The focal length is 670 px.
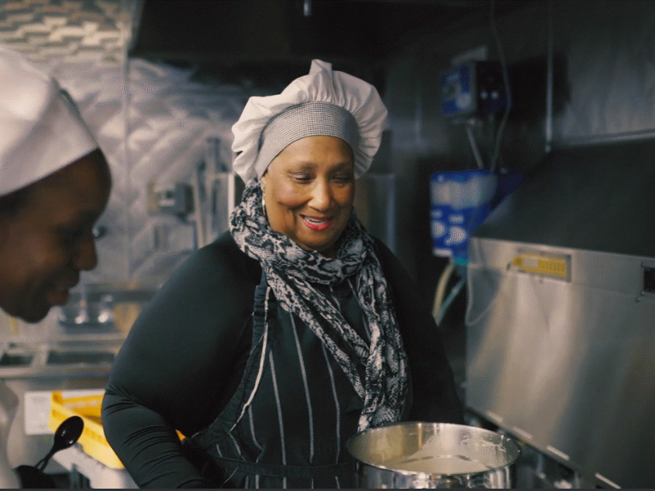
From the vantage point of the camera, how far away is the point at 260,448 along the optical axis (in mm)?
1046

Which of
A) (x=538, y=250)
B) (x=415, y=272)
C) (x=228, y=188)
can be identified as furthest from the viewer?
(x=415, y=272)

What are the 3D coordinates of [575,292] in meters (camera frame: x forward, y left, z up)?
(1.62, -0.58, -0.11)

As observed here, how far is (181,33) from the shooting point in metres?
2.44

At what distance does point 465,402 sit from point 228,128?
4.28ft

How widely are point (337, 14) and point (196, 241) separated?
960 mm

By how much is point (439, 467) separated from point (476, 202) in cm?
142

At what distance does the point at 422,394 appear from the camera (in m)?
1.21

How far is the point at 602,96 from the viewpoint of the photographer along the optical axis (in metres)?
1.89

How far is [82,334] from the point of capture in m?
2.38

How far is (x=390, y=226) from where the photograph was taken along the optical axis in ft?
7.21

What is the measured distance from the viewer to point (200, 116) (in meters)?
2.50

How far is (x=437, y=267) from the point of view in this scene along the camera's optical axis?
2.38 m

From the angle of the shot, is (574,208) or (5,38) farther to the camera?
(5,38)

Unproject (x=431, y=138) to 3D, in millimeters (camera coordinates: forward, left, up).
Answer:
(2429, -372, 383)

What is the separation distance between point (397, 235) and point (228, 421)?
1325 mm

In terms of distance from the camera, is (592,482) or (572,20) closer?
(592,482)

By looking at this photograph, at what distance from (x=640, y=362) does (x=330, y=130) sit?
0.89 metres

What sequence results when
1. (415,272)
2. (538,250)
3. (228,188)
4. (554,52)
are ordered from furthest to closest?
(415,272) → (554,52) → (538,250) → (228,188)

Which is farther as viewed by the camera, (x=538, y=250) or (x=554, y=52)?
(x=554, y=52)

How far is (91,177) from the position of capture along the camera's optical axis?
0.50 metres

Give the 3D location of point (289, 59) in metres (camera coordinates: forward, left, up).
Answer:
(2.48, 0.14, 0.69)

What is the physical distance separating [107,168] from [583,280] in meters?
1.32
